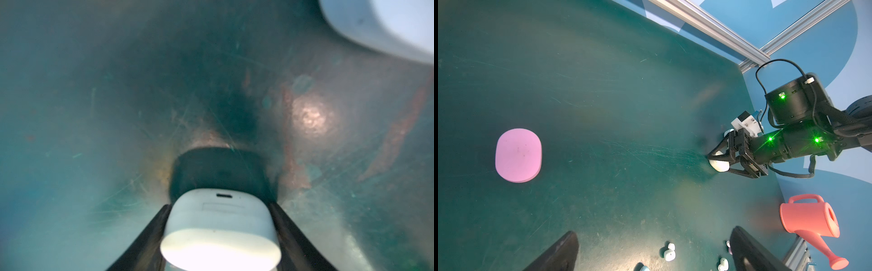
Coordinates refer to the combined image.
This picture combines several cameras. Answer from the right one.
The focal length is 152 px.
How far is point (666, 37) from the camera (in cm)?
43.0
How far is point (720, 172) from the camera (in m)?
0.411
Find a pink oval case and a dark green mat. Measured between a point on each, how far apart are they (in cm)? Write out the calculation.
Pink oval case: at (518, 155), depth ≈ 17.2 cm
Dark green mat: at (602, 94), depth ≈ 27.6 cm
Offset across the image ≈ 11.6 cm
Depth offset = 27.6 - 17.2 = 10.4 cm
Distance = sqrt(offset across the image^2 + depth offset^2) = sqrt(11.6^2 + 10.4^2) = 15.6 cm
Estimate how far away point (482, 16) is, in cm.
20.8
